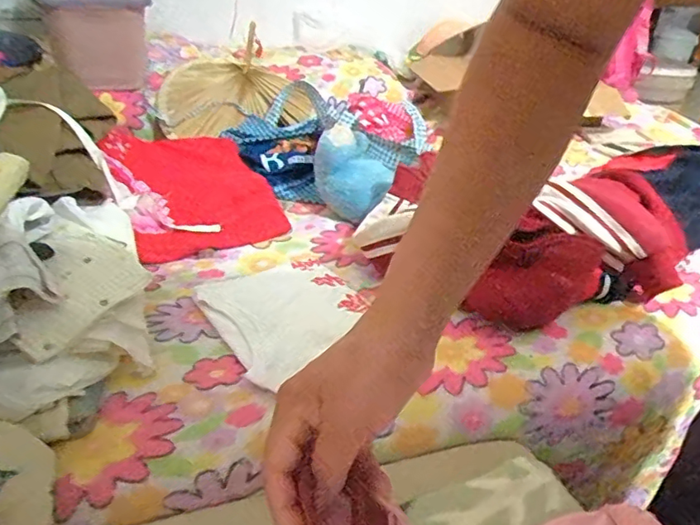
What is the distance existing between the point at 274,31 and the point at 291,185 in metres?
0.486

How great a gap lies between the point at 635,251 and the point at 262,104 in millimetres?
717

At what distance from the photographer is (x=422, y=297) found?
0.319 meters

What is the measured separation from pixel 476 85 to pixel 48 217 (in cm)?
49.7

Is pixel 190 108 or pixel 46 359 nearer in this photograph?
pixel 46 359

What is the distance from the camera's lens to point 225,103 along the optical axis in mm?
1126

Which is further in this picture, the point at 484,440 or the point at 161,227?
the point at 161,227

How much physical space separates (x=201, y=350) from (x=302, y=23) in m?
0.972

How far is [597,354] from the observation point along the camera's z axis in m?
0.692

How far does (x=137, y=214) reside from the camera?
2.674ft

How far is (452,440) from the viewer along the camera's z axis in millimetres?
591

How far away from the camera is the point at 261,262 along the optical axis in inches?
31.43

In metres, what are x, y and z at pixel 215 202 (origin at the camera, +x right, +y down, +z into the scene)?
(-0.218, -0.097, 0.917)

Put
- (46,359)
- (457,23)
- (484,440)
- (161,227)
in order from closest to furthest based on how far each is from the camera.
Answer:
(46,359) → (484,440) → (161,227) → (457,23)

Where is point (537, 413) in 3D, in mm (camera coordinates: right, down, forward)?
(209, 168, 630)

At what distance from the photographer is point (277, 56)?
1.281m

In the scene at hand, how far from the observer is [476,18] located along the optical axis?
1520mm

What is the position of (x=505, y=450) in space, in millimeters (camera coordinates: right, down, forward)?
(165, 200, 600)

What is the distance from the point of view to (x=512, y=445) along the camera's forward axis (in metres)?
0.605

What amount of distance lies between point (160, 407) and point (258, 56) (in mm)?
881

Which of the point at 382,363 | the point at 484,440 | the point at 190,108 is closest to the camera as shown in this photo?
the point at 382,363

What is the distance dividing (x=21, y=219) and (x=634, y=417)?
2.374 feet
